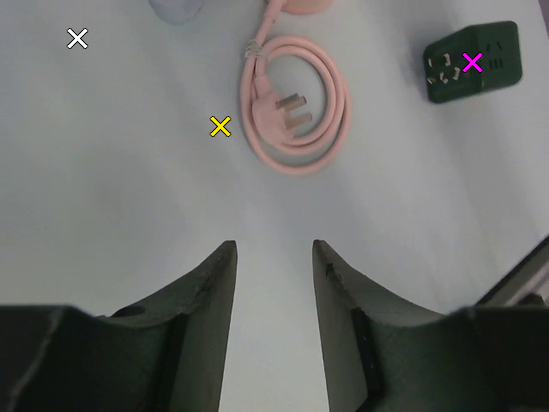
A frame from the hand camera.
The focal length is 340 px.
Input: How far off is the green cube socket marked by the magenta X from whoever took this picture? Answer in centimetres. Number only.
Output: 27.9
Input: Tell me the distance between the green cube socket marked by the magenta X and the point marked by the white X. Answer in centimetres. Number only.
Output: 30.1
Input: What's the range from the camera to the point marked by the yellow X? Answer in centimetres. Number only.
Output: 25.4
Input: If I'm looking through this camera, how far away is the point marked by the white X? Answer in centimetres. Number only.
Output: 21.6
